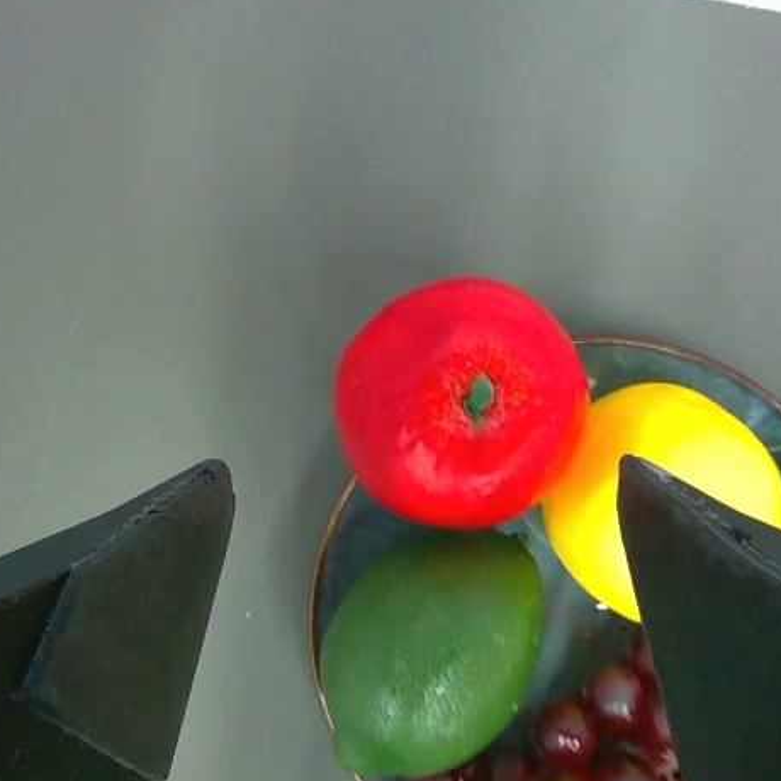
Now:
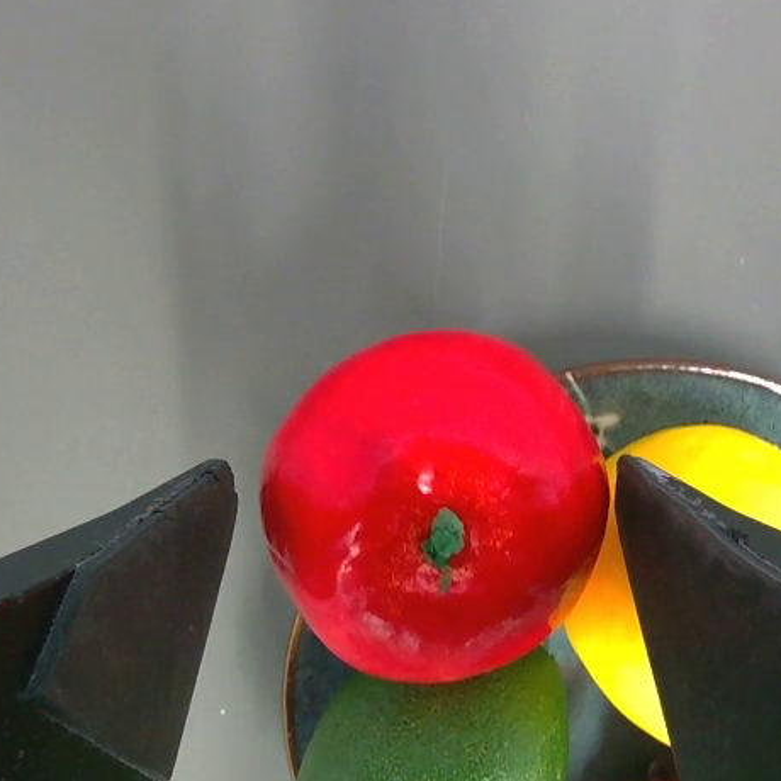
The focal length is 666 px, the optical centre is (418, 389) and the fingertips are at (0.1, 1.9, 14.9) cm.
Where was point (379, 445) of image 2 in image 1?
[438, 330]
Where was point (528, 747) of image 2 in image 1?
[515, 608]
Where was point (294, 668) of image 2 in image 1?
[324, 560]
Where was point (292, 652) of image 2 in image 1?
[324, 546]
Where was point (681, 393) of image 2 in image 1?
[644, 362]
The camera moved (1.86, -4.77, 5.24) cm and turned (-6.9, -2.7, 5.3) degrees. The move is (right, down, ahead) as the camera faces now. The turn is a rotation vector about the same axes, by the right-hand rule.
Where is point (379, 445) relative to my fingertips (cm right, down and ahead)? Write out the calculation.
Same point in image 1: (438, 330)
Lens distortion: small
Corrected for the turn = (438, 330) rotated by (6.9, 2.7, -5.3) degrees = (461, 245)
Disparity in y = 245 - 445 = -200 px
Pixels from centre = 245 - 389 = -144 px
Depth = (focal length * move down - pixels from centre * move ahead) / disparity = (666 * (-4.77) - (-144) * 5.24) / (-200) = (-3176.82 - (-754.56)) / (-200) = -2422.26 / (-200) = 12.1 cm
Right of the camera = (x - centre x) * depth / focal length = (379 - 418) * 12.1 / 666 = -0.7 cm
Down from the camera = (y - centre y) * depth / focal length = (445 - 389) * 12.1 / 666 = 1.0 cm
Offset = (right, down, depth) - fingertips = (-0.7, 1.0, 12.1) - (0.1, 1.9, 14.9) = (-0.8, -0.9, -2.8) cm
Would the fingertips close on that exact spot? no
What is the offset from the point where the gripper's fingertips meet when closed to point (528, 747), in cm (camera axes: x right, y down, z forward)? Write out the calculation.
Same point in image 1: (515, 608)
Lens distortion: small
Corrected for the turn = (515, 608) rotated by (6.9, 2.7, -5.3) degrees = (560, 513)
Disparity in y = 513 - 747 = -234 px
Pixels from centre = 513 - 389 = 124 px
Depth = (focal length * move down - pixels from centre * move ahead) / disparity = (666 * (-4.77) - 124 * 5.24) / (-234) = (-3176.82 - 649.76) / (-234) = -3826.58 / (-234) = 16.4 cm
Right of the camera = (x - centre x) * depth / focal length = (528 - 418) * 16.4 / 666 = 2.7 cm
Down from the camera = (y - centre y) * depth / focal length = (747 - 389) * 16.4 / 666 = 8.8 cm
Offset = (right, down, depth) - fingertips = (2.7, 8.8, 16.4) - (0.1, 1.9, 14.9) = (2.6, 6.9, 1.5) cm
Would the fingertips close on that exact spot? no
